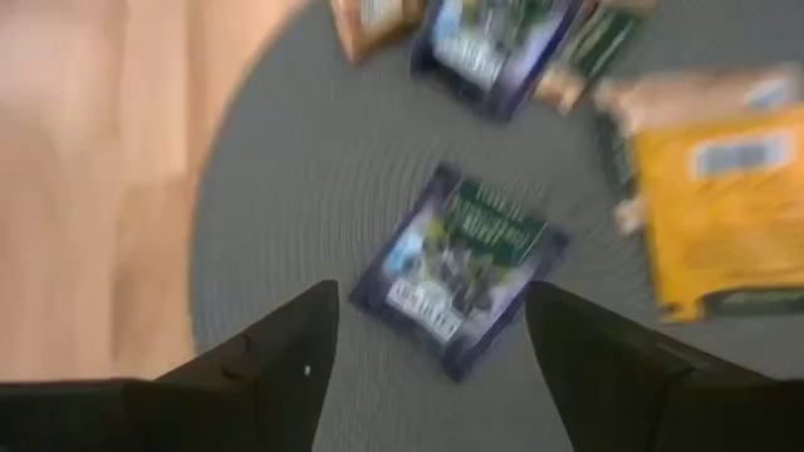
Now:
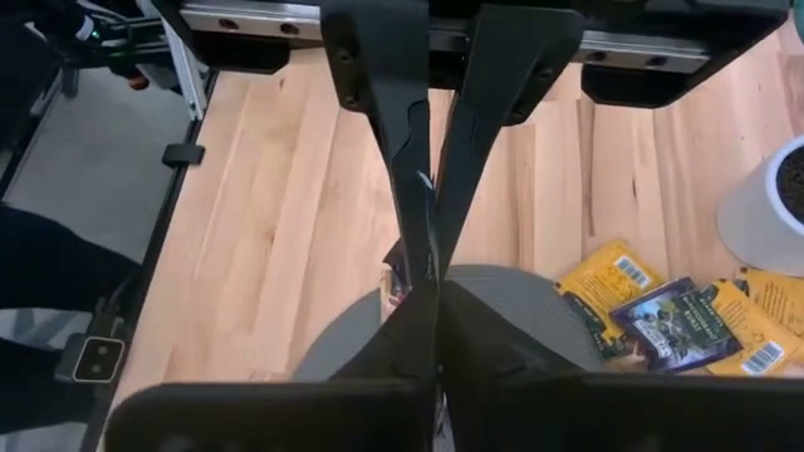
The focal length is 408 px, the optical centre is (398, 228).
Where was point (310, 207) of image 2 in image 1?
out of view
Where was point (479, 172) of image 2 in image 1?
moved
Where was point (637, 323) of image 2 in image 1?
out of view
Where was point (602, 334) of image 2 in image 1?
out of view
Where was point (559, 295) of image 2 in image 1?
out of view
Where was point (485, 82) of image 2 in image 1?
moved
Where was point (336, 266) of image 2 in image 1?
out of view
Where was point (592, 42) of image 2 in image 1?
out of view
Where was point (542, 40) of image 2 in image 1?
moved
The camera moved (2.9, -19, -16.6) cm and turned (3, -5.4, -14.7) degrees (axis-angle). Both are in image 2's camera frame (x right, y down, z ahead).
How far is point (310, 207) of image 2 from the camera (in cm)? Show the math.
Match in image 1: out of view, so can't triangulate
Depth ≈ 45.9 cm
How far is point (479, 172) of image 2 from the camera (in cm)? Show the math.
Match in image 1: it moved, so can't triangulate
Depth ≈ 11.4 cm
